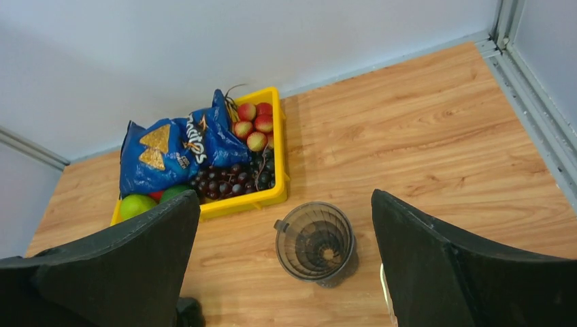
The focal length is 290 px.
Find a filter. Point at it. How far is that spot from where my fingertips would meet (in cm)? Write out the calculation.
Where the fingertips would meet: pixel (273, 197), depth ≈ 14.9 cm
Filter: pixel (315, 236), depth ≈ 43.5 cm
Ahead = object depth - fingertip depth = 43.5 - 14.9 = 28.6 cm
Right of the fingertips ≈ 5.0 cm
Down from the fingertips ≈ 9.3 cm
Total distance = √(ahead² + right² + down²) = √(28.6² + 5.0² + 9.3²) = 30.5 cm
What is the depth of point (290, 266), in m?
0.383
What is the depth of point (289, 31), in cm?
54.7
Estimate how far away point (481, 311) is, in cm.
6.6
